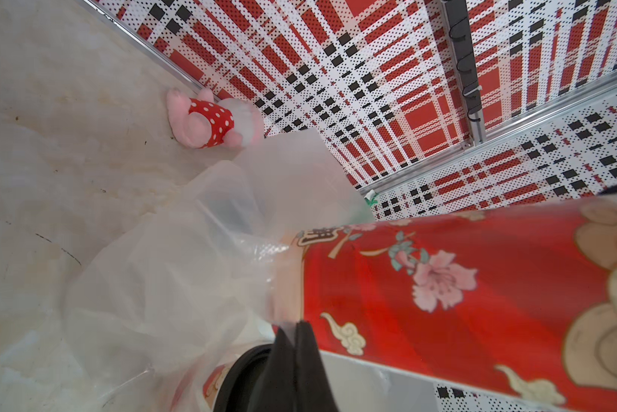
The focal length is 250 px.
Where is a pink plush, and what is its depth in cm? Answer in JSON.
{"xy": [207, 124], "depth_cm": 37.7}
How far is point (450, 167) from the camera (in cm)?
79.2
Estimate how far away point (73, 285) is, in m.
0.246
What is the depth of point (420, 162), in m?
0.835
